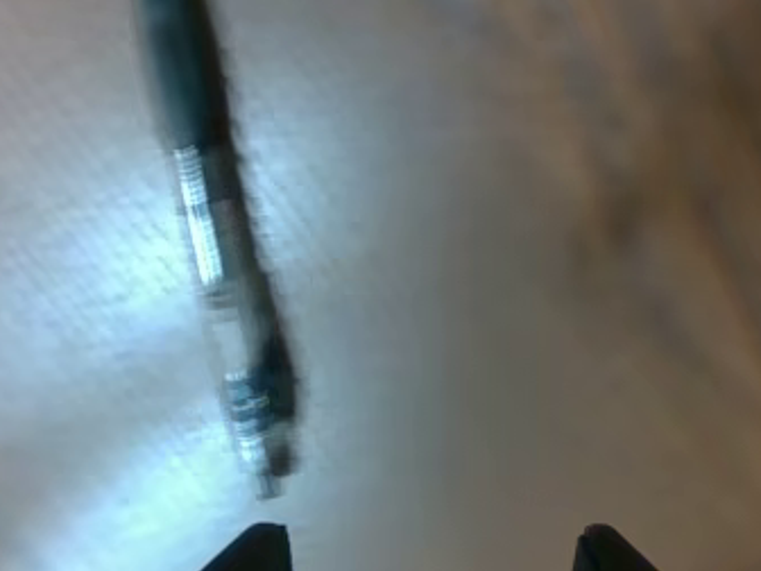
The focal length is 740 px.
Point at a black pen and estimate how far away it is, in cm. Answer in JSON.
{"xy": [175, 21], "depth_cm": 15.2}
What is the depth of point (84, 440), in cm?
19.7
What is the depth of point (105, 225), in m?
0.18
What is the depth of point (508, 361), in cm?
17.3
